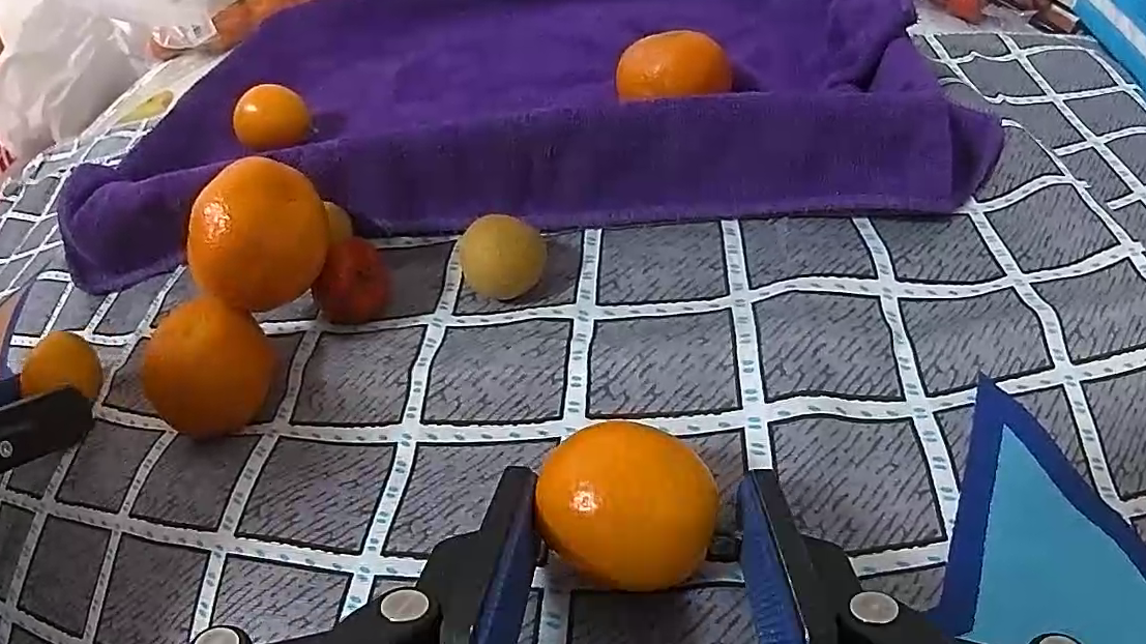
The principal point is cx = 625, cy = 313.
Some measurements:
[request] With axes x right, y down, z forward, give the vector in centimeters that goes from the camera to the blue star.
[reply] (9.6, 5.5, 10.2)
